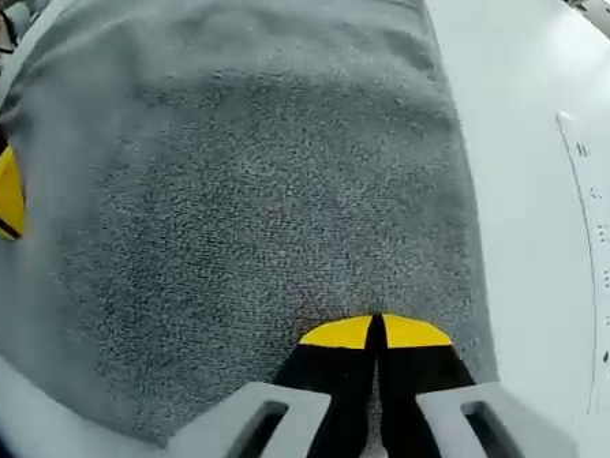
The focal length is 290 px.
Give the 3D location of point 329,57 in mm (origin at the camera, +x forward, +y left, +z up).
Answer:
(145, -11, 98)

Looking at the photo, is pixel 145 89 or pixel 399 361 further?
pixel 145 89

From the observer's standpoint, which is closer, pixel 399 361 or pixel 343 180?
pixel 399 361

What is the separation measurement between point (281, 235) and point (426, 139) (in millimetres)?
92

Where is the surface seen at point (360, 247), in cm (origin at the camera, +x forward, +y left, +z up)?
(12.1, -2.4, -0.8)

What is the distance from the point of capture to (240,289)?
0.369 ft

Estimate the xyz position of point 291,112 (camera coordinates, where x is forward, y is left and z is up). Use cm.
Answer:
(13.3, 0.8, 5.6)

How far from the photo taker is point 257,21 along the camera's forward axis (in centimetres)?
14.9

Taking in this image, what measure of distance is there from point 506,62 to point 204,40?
250 millimetres

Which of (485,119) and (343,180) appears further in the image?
(485,119)

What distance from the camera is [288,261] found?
0.382 feet

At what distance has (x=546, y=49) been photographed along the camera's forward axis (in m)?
0.201

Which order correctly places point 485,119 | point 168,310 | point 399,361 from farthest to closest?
point 485,119
point 168,310
point 399,361

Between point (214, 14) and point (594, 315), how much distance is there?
1.189 feet

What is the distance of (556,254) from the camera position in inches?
5.50

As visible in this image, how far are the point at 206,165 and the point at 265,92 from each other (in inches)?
1.91

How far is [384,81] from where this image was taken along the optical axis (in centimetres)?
14.7

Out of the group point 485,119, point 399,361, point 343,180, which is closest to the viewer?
point 399,361

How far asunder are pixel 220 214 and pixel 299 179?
0.038 metres

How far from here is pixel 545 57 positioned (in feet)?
0.639

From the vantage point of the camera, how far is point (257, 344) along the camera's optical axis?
0.355ft

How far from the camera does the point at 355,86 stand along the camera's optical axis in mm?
141

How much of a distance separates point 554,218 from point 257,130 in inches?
7.90
